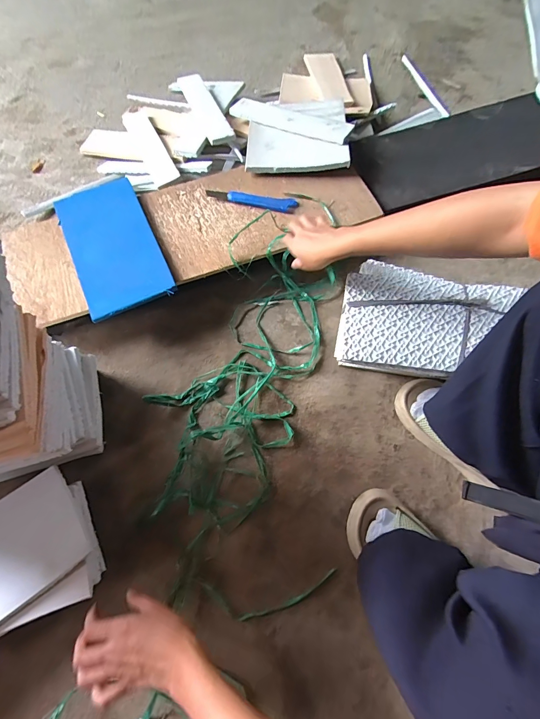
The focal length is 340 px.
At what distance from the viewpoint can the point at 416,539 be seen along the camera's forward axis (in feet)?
1.436

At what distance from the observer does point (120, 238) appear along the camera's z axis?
24.44 inches

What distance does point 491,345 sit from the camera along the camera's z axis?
0.369 metres

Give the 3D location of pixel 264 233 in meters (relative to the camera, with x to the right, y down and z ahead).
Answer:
(-0.012, -0.240, 0.640)

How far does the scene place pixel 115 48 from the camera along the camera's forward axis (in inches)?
37.35

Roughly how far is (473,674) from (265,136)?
85.8 centimetres

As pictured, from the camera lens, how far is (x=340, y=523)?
1.711 feet

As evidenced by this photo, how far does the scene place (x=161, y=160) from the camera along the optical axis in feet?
2.393

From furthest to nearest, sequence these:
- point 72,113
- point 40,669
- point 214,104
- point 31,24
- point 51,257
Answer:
1. point 31,24
2. point 72,113
3. point 214,104
4. point 51,257
5. point 40,669

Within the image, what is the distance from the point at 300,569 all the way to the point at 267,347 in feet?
1.179

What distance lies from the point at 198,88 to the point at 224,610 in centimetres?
105.8

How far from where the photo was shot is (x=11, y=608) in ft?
1.381

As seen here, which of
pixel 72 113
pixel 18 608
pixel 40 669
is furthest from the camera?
pixel 72 113

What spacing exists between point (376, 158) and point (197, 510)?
2.591 ft

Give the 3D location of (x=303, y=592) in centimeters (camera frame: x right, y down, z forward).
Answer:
(4.8, 33.5, 49.1)

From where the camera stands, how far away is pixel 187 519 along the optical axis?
1.711 feet

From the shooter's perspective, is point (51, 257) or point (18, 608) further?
point (51, 257)

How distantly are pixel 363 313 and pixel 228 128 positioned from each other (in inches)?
20.59

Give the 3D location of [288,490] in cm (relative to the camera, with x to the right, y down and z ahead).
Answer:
(2.9, 20.8, 54.3)

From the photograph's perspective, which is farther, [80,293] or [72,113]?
[72,113]

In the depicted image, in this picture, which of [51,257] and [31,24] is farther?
[31,24]

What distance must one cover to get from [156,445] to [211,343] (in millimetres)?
207

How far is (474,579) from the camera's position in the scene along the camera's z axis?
291mm
